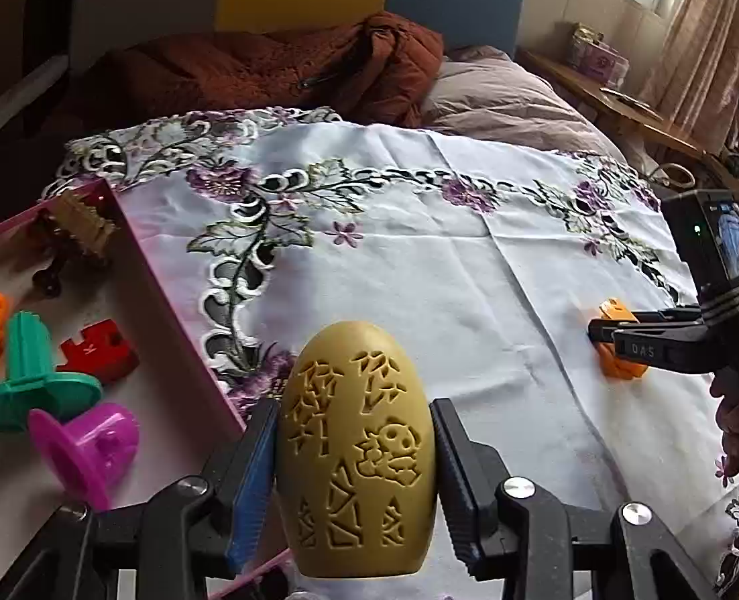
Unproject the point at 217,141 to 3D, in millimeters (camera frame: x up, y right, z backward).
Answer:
(159, -152, -373)

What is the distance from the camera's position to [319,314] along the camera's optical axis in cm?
25.2

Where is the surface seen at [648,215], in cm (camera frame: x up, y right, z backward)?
(12.0, 40.1, -48.3)

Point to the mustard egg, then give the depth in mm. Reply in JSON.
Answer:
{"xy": [357, 451], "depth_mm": 94}

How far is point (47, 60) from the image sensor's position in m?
0.620

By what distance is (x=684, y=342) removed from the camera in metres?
0.178

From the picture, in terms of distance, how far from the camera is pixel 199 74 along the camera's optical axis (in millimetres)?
565

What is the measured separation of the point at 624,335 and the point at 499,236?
0.158 metres

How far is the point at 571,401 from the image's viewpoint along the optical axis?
24.4cm

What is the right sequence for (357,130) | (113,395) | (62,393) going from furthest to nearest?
(357,130) > (113,395) > (62,393)

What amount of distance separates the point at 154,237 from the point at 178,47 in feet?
1.926

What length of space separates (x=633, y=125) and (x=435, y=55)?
1.890 ft

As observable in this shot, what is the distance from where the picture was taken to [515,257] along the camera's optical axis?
1.121 feet

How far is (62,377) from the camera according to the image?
0.507 feet

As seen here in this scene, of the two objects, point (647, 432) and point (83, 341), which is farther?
point (647, 432)

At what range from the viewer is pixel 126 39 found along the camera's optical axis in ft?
2.216

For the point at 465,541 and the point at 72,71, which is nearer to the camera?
the point at 465,541

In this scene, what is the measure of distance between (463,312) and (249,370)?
0.149m
